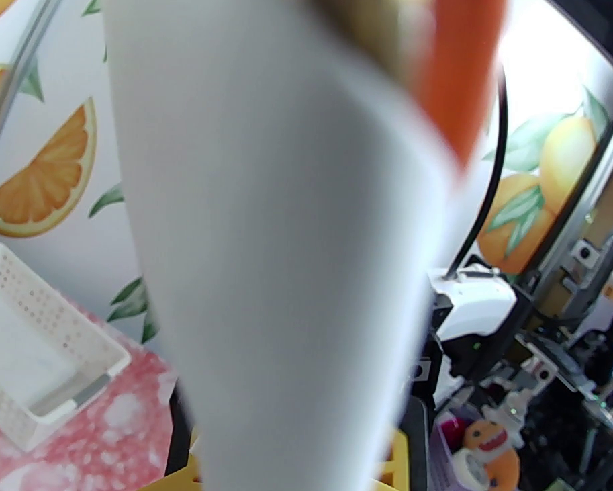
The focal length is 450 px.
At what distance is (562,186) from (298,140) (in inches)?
33.52

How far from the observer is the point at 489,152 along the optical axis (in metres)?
0.717

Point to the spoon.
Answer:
(464, 31)

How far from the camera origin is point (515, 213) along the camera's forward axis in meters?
0.750

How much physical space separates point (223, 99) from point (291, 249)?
0.052 feet

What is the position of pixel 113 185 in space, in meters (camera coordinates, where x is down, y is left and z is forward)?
(-0.106, 0.333, 0.736)

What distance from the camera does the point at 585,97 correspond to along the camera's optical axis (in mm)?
688

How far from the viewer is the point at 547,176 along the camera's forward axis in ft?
2.397

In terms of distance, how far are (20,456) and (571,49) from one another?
3.479ft

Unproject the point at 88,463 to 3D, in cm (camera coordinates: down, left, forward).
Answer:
(27.4, 26.4, 46.6)

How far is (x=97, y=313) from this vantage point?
2.626ft

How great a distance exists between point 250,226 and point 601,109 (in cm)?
90.8

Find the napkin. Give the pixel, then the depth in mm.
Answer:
(273, 200), 42 mm

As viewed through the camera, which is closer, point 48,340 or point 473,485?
point 48,340

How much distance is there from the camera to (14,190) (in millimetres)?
735

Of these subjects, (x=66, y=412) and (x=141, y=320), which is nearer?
(x=66, y=412)

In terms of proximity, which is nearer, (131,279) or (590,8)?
(131,279)

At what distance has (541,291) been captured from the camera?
2.438 ft

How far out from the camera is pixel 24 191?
28.96 inches
